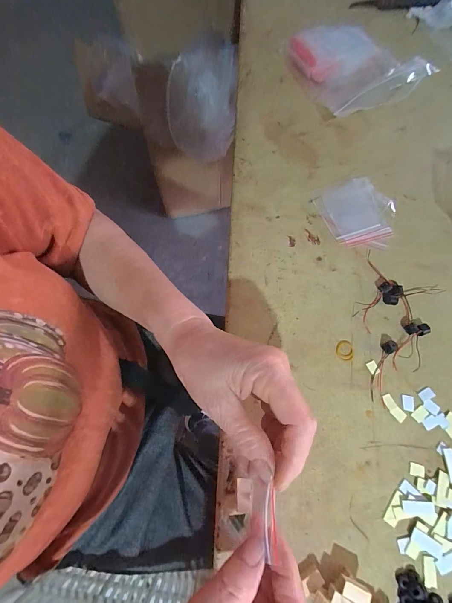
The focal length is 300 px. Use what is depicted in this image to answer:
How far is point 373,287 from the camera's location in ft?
1.094

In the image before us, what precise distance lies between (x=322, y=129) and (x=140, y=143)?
24.43 inches

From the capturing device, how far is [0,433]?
0.707ft

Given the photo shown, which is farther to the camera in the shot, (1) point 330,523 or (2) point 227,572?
(1) point 330,523

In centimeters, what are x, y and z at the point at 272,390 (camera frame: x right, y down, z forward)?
(3.0, 5.7, 19.1)

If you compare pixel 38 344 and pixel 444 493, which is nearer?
pixel 38 344

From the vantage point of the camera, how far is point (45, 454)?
0.246 m

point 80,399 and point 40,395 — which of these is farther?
point 80,399

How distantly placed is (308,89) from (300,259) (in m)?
0.285

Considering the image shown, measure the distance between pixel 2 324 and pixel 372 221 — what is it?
1.286 ft

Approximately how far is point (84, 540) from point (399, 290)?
19.73 inches

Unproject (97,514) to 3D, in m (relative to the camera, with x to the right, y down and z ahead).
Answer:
(-0.154, 0.254, 0.352)

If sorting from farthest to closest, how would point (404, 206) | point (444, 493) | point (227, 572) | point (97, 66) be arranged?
point (97, 66)
point (404, 206)
point (444, 493)
point (227, 572)

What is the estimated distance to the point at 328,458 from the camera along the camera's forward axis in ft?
0.909

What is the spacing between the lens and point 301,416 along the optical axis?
0.181m

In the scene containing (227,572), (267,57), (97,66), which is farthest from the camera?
(97,66)

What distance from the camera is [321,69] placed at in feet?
1.425

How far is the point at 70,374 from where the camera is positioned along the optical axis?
270mm

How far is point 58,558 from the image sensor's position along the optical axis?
33.7 cm

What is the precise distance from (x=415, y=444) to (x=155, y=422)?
32.2cm

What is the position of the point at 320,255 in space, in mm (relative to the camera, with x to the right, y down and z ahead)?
(111, -54, 347)

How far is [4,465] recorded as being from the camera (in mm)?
216

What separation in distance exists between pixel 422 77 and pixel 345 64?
0.112 metres
